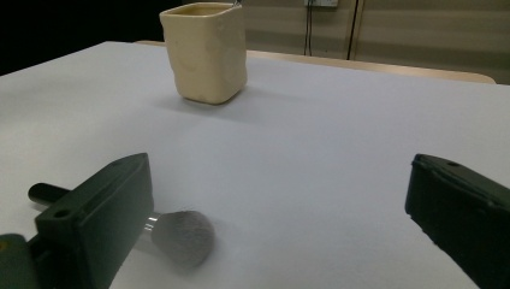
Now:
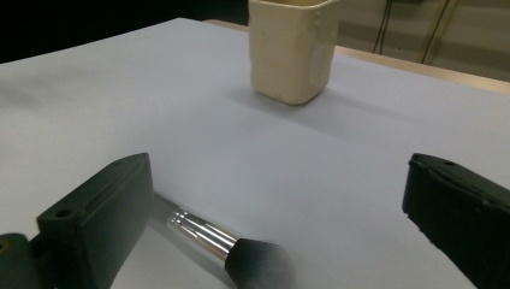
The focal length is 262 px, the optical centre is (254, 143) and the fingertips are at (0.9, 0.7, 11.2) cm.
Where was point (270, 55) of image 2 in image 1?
[187, 62]
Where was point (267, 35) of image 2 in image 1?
[180, 43]
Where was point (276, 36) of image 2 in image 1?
[188, 44]
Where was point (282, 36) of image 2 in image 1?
[193, 43]
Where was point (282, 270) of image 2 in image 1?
[196, 227]
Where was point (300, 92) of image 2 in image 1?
[219, 91]
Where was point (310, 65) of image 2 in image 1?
[224, 66]
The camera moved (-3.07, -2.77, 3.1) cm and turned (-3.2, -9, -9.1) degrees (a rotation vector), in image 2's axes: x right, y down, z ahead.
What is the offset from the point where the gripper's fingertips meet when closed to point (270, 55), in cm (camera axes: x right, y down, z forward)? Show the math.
Match in image 1: (187, 62)
Lens distortion: small
Without the rotation = (187, 62) rotated by (3.2, 9, 9.1) degrees = (243, 41)
Parallax in x = 243 - 270 = -27 px
Pixels from centre = 243 - 254 = -11 px
Depth = (focal length · move right - pixels from centre · move ahead) / parallax = (262 · (-3.07) - (-11) · 3.1) / (-27) = (-804.34 - (-34.1)) / (-27) = -770.24 / (-27) = 28.5 cm
Right of the camera = (x - centre x) · depth / focal length = (270 - 254) · 28.5 / 262 = 1.7 cm
Down from the camera = (y - centre y) · depth / focal length = (55 - 143) · 28.5 / 262 = -9.6 cm
From the fingertips = (right, down, depth) - fingertips = (1.7, -9.6, 28.5) - (0.9, 0.7, 11.2) = (0.8, -10.3, 17.3) cm
Between the fingers? no
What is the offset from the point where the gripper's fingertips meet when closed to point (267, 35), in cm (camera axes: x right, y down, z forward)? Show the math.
Match in image 1: (180, 43)
Lens distortion: small
Without the rotation = (180, 43) rotated by (3.2, 9, 9.1) degrees = (239, 22)
Parallax in x = 239 - 267 = -28 px
Pixels from centre = 239 - 254 = -15 px
Depth = (focal length · move right - pixels from centre · move ahead) / parallax = (262 · (-3.07) - (-15) · 3.1) / (-28) = (-804.34 - (-46.5)) / (-28) = -757.84 / (-28) = 27.1 cm
Right of the camera = (x - centre x) · depth / focal length = (267 - 254) · 27.1 / 262 = 1.3 cm
Down from the camera = (y - centre y) · depth / focal length = (35 - 143) · 27.1 / 262 = -11.2 cm
From the fingertips = (right, down, depth) - fingertips = (1.3, -11.2, 27.1) - (0.9, 0.7, 11.2) = (0.4, -11.9, 15.9) cm
Between the fingers? no
